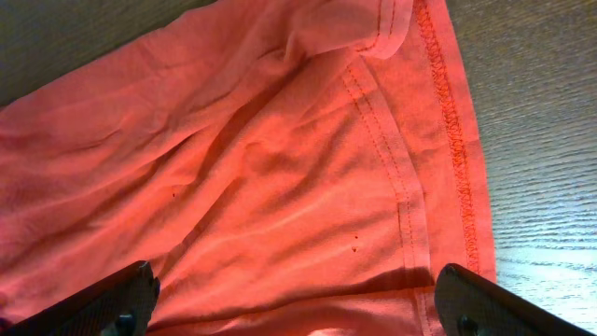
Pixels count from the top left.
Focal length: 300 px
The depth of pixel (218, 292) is 0.23 metres.
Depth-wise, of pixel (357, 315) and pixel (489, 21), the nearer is pixel (489, 21).
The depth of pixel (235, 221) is 0.21 metres.
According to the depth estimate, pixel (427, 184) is 0.17 metres from the camera.
